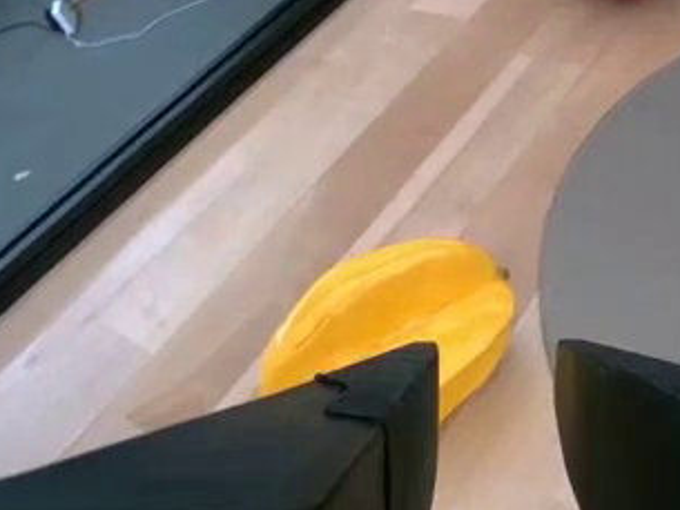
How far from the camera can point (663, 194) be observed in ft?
1.100

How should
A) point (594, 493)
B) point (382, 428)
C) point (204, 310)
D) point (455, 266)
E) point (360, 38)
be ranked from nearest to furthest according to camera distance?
point (382, 428), point (594, 493), point (455, 266), point (204, 310), point (360, 38)

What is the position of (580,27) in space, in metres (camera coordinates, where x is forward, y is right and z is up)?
(0.444, 0.153, 0.145)

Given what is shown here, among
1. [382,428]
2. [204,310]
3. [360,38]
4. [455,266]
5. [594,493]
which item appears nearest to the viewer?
[382,428]

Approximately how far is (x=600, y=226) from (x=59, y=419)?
0.271 m

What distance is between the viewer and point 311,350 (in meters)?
0.261

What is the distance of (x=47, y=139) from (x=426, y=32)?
190.3 centimetres

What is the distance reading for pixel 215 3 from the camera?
249.1 centimetres

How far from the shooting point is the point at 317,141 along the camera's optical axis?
437mm

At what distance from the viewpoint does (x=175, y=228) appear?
0.419 m

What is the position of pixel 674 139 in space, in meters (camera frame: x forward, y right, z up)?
(0.356, 0.173, 0.060)

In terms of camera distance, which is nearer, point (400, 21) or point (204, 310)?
point (204, 310)

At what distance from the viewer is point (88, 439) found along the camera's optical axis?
1.112ft

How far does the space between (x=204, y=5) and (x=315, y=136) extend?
7.382 feet

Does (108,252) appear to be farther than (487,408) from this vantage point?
Yes

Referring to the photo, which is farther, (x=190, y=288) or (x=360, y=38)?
(x=360, y=38)

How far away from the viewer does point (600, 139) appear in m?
0.369

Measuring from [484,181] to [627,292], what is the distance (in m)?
0.102

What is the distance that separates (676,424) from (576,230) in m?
0.287

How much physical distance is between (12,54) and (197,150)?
2414 mm

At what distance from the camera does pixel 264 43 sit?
0.484 metres

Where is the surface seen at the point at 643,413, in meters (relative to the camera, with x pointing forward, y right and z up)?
(0.070, 0.031, -0.016)

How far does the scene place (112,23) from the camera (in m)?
2.558
